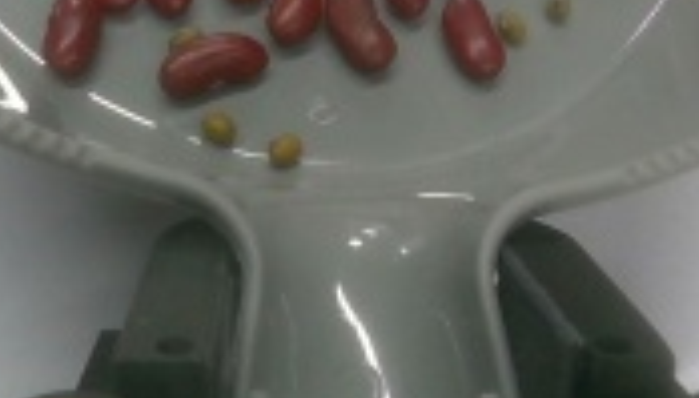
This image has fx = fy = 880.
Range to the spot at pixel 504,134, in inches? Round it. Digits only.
5
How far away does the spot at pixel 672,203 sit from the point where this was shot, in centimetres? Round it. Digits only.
16
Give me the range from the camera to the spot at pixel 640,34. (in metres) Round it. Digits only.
0.14
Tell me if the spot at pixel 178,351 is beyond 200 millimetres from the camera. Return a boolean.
false
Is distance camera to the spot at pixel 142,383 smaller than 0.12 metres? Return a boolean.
true
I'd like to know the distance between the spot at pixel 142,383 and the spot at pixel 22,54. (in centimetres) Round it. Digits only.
7
